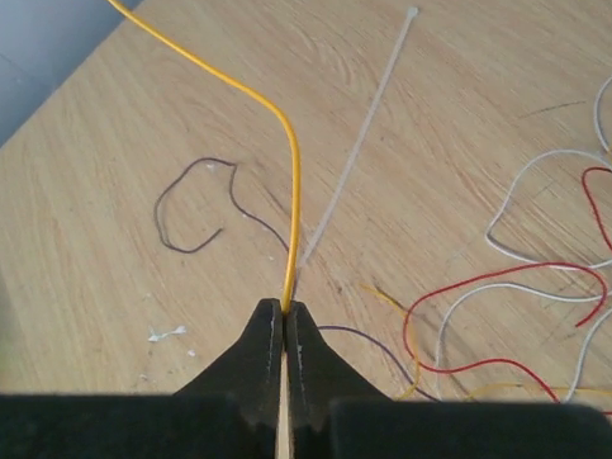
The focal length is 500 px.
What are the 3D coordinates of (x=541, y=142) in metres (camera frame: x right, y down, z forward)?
(0.161, -0.059, 0.343)

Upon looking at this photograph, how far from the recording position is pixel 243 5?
1.741 ft

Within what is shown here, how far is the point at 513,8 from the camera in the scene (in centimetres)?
39.0

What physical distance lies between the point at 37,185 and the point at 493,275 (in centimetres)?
51.3

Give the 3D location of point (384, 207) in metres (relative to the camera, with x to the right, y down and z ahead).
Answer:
(0.059, -0.016, 0.377)

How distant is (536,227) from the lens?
0.325 metres

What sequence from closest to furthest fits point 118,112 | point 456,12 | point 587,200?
1. point 587,200
2. point 456,12
3. point 118,112

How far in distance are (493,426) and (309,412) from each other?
38mm

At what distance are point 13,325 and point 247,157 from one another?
1.015 feet

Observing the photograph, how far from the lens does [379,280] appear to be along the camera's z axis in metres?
0.358

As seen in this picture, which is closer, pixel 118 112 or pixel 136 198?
pixel 136 198

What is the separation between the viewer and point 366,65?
43.2cm

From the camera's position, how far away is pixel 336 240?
38.4cm

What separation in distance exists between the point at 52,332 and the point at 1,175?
256 millimetres

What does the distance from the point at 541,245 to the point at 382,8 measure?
256mm

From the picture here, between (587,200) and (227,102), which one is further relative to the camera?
(227,102)

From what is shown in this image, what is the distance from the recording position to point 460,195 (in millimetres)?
354

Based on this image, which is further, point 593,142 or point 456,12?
point 456,12

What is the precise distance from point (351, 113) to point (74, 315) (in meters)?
0.325

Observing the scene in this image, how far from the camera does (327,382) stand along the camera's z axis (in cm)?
8.4

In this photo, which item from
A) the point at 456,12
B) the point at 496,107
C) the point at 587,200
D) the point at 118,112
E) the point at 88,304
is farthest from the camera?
the point at 118,112

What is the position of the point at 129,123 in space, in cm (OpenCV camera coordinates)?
(-19.2, -11.5, 54.4)

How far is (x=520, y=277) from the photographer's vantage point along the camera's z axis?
0.318 m
